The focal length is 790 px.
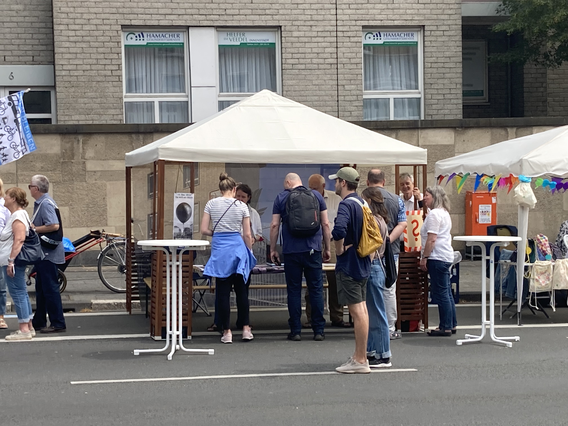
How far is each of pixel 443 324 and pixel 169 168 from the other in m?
3.97

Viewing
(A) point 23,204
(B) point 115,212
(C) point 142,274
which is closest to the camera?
(A) point 23,204

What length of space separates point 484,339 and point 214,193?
13.2 feet

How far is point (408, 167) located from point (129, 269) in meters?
7.14

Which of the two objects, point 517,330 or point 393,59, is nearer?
point 517,330

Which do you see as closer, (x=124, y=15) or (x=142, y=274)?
(x=142, y=274)

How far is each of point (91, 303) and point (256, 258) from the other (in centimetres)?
259

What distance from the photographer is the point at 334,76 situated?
17094 mm

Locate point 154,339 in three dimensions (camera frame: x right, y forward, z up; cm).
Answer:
(-146, 894, -142)

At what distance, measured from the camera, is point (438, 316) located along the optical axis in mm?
10758

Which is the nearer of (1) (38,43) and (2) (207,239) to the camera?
(2) (207,239)

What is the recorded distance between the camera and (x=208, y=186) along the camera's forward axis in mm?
10734

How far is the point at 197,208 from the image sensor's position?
35.0ft

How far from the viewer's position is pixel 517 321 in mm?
10125

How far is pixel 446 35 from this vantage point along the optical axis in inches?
687

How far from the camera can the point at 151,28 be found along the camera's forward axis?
1670 cm

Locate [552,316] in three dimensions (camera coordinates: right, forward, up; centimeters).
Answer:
(361, 1068, -139)

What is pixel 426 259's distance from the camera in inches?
360

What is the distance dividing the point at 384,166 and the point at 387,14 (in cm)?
651

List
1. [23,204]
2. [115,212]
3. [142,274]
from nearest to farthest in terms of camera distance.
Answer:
[23,204], [142,274], [115,212]

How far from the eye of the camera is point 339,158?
30.6ft

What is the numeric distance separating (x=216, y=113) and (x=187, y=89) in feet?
21.9

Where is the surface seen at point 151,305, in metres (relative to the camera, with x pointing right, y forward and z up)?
(-1.54, 9.20, -1.07)
